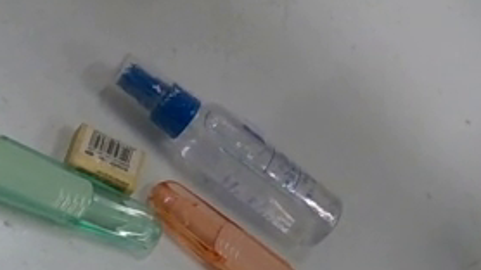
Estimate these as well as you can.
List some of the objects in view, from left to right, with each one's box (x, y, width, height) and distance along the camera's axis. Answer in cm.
small yellow box: [66, 123, 79, 71], 29.9 cm
clear spray bottle: [118, 57, 225, 191], 32.4 cm

